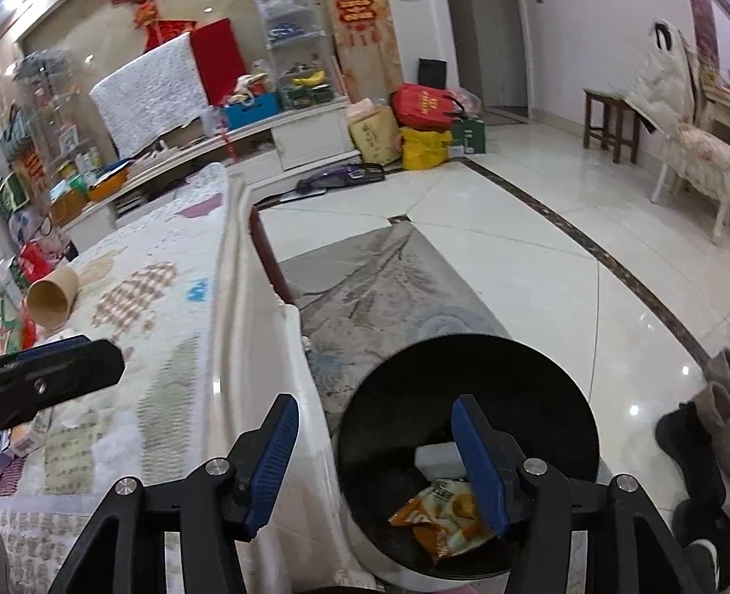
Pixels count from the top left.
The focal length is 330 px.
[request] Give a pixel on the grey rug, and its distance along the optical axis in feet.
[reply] x=383, y=282, 3.4 feet
